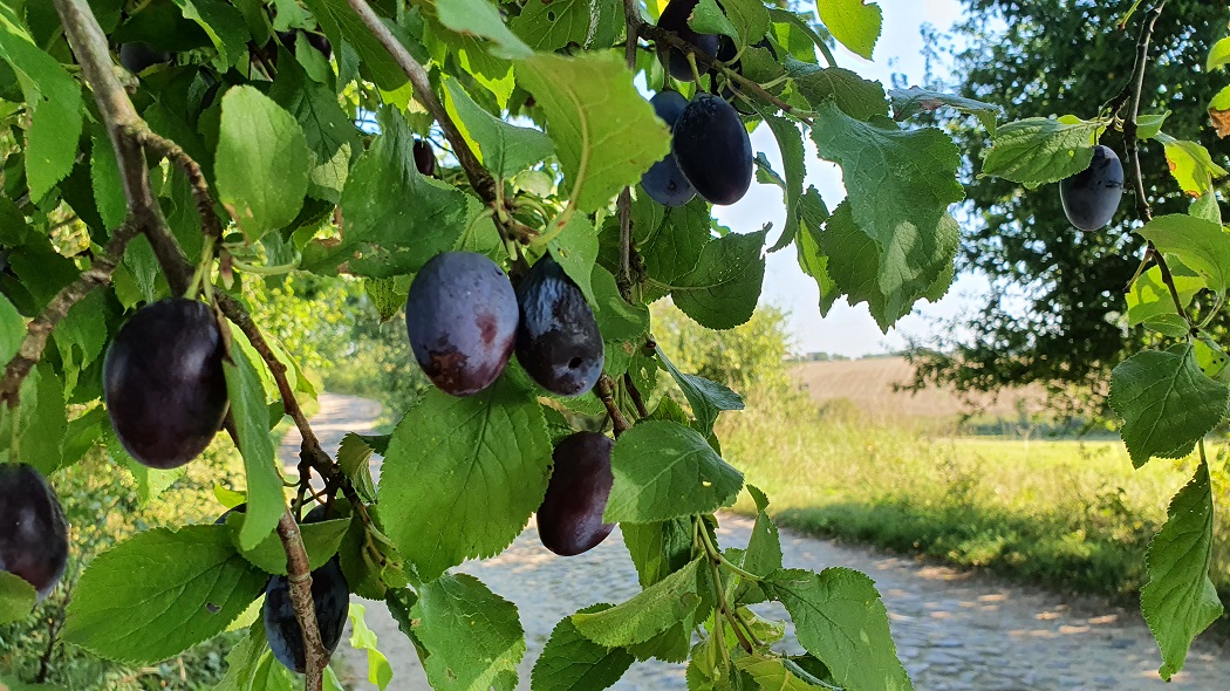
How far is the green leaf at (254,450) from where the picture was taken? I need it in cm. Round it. around 25 cm
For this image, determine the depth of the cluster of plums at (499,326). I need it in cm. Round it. around 27 cm
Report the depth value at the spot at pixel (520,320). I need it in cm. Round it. around 28 cm
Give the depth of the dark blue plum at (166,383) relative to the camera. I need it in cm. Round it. around 26 cm
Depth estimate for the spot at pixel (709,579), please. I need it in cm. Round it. around 37 cm
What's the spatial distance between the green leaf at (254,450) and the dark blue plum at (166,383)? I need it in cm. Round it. around 3 cm
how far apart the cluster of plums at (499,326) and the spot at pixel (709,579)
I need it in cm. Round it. around 15 cm
